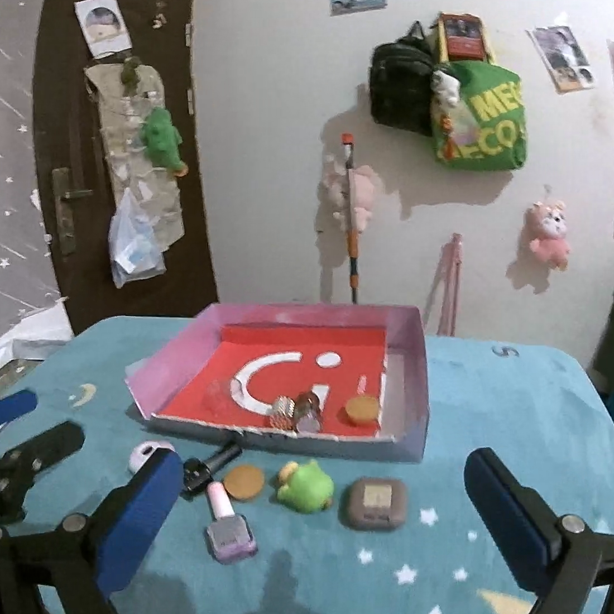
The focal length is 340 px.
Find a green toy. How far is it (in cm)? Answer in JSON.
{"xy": [307, 490], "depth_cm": 25.7}
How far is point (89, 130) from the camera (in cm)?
69.1
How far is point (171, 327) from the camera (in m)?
0.614
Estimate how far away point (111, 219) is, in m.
0.887
